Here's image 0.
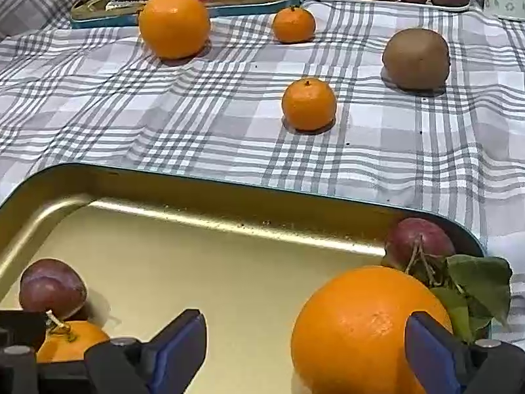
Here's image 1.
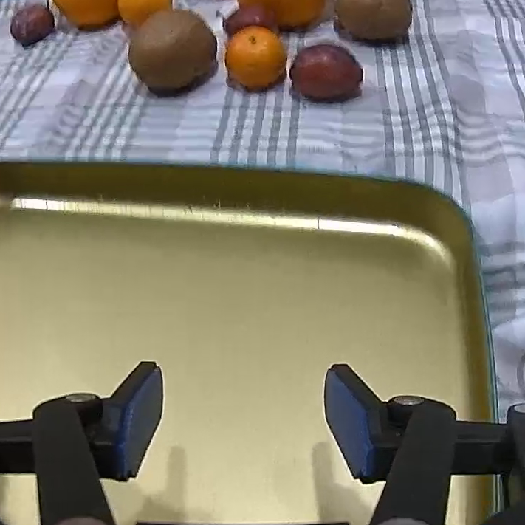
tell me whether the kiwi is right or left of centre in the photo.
left

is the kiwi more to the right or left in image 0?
right

